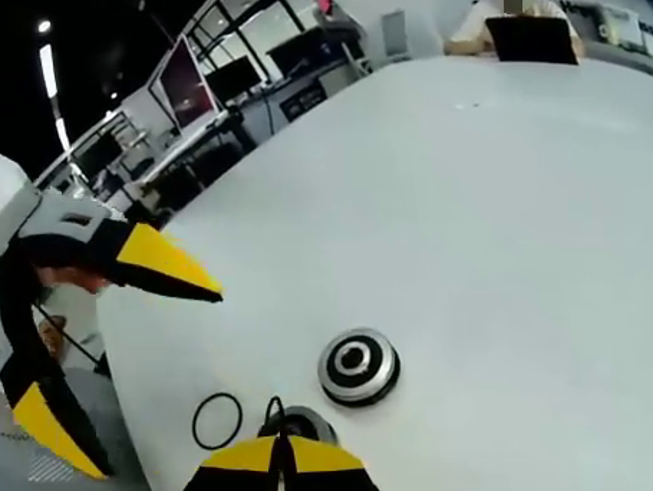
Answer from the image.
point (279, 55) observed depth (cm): 276.0
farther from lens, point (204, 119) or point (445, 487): point (204, 119)
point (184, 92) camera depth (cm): 68.4
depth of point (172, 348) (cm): 25.2
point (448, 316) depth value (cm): 17.1
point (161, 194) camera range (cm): 313.4
